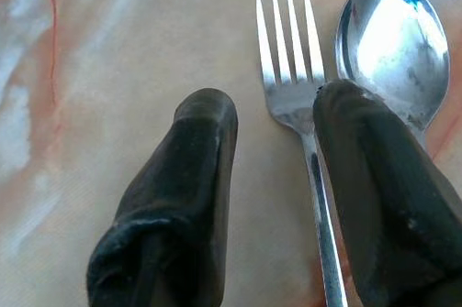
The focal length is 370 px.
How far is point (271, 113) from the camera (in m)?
0.131
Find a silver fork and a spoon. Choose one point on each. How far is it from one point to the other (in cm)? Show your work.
Silver fork: pixel (290, 96), depth ≈ 13.1 cm
Spoon: pixel (390, 43), depth ≈ 13.5 cm
Difference in the image plane ≈ 4.2 cm
Depth difference = 13.5 − 13.1 = 0.4 cm
Straight-line distance = √(difference in the image plane² + depth difference²) = √(4.2² + 0.4²) = 4.2 cm
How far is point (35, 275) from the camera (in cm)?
12.0
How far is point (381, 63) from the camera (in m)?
0.133
